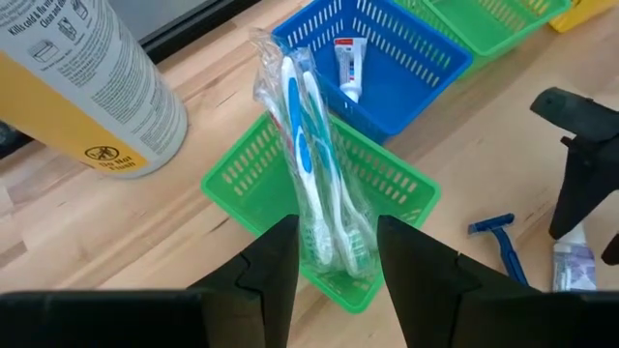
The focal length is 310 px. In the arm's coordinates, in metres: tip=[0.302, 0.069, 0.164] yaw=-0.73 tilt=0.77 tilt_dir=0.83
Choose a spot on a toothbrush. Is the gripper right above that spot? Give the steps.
Toothbrush: pixel (319, 236)
Spot straight below the gripper: (325, 276)
Gap right in the image ≈ -0.004 m
Gap up in the image ≈ 0.029 m
Image right, in the arm's axes = (cos(yaw), sin(yaw)) = (cos(-0.73), sin(-0.73)) = (0.745, -0.667)
Image up, in the arm's axes = (-sin(yaw), cos(yaw)) = (0.667, 0.745)
Move = gap right × image right + gap up × image up = -0.004 × (0.745, -0.667) + 0.029 × (0.667, 0.745) = (0.016, 0.024) m
New position = tip + move = (0.302, 0.069) + (0.016, 0.024) = (0.318, 0.093) m
Length of the move = √(0.016² + 0.024²) = 0.029 m
Lined up (within 0.02 m)? 0.029 ≥ 0.02, so no
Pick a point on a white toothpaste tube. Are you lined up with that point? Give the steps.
White toothpaste tube: pixel (351, 46)
Spot straight below the gripper: (325, 276)
Gap right in the image ≈ 0.034 m
Gap up in the image ≈ 0.241 m
Image right, in the arm's axes = (cos(yaw), sin(yaw)) = (cos(-0.73), sin(-0.73)) = (0.745, -0.667)
Image up, in the arm's axes = (-sin(yaw), cos(yaw)) = (0.667, 0.745)
Move = gap right × image right + gap up × image up = 0.034 × (0.745, -0.667) + 0.241 × (0.667, 0.745) = (0.186, 0.157) m
New position = tip + move = (0.302, 0.069) + (0.186, 0.157) = (0.488, 0.226) m
Length of the move = √(0.186² + 0.157²) = 0.243 m
Lined up (within 0.02 m)? 0.243 ≥ 0.02, so no
